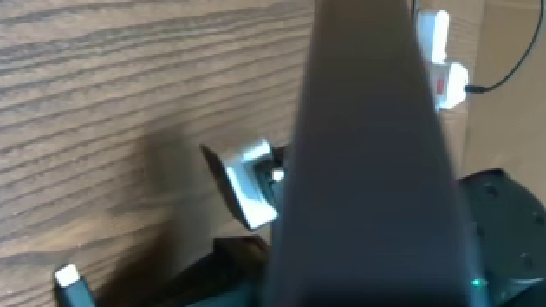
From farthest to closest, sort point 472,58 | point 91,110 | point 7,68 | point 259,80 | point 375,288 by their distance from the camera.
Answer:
1. point 472,58
2. point 259,80
3. point 91,110
4. point 7,68
5. point 375,288

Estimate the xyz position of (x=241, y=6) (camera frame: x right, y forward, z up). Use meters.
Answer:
(-0.016, 0.337, 0.084)

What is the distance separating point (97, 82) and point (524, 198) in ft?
0.661

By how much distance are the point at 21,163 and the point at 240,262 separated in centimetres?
10.4

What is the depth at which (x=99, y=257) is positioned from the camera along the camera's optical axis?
0.273 meters

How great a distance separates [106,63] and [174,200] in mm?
86

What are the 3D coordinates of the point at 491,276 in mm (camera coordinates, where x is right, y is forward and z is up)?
(95, 231, -53)

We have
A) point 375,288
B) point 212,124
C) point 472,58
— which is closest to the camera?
point 375,288

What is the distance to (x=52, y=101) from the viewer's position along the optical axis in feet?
0.783

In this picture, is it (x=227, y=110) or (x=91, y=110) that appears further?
(x=227, y=110)

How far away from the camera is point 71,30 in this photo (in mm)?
242

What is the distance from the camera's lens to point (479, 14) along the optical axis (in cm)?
93.9

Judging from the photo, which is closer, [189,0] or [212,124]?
[189,0]

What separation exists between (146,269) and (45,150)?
3.58 inches

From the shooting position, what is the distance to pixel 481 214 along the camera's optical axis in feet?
0.804

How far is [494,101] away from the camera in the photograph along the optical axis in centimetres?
99.2

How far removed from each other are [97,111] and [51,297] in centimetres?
8.1

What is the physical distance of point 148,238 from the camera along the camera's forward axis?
298mm

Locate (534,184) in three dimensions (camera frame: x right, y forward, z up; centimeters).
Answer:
(48.1, 97.4, -5.6)

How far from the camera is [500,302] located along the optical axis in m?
0.250

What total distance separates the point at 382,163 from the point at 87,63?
0.213m

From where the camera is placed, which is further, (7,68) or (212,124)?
(212,124)

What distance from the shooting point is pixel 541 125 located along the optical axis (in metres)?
0.954
